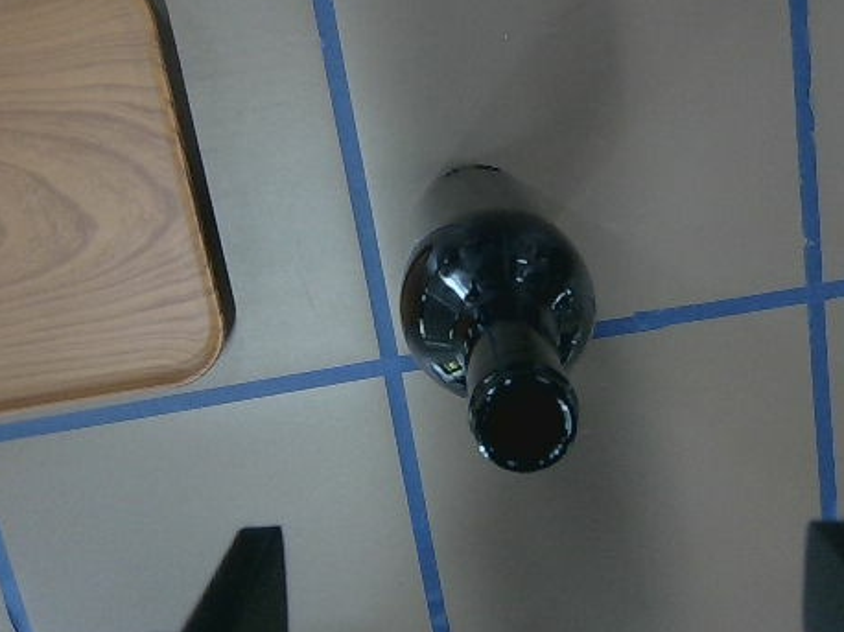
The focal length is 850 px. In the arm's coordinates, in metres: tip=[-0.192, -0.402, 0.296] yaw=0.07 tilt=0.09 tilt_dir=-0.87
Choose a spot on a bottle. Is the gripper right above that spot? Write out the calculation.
Bottle: pixel (498, 295)
Going straight down, the gripper lands at: (509, 418)
Offset right in the picture: about 0.003 m
Offset up in the picture: about 0.014 m
Picture right, in the arm's axes = (cos(yaw), sin(yaw)) = (cos(0.07), sin(0.07)) = (0.998, 0.070)
Picture up, in the arm's axes = (-sin(yaw), cos(yaw)) = (-0.070, 0.998)
Move = offset right * picture right + offset up * picture up = 0.003 * (0.998, 0.070) + 0.014 * (-0.070, 0.998) = (0.002, 0.014) m
New position = tip + move = (-0.192, -0.402) + (0.002, 0.014) = (-0.190, -0.388) m
Distance to move = sqrt(0.002^2 + 0.014^2) = 0.014 m
Lined up (within 0.02 m)? 0.014 < 0.02, so yes
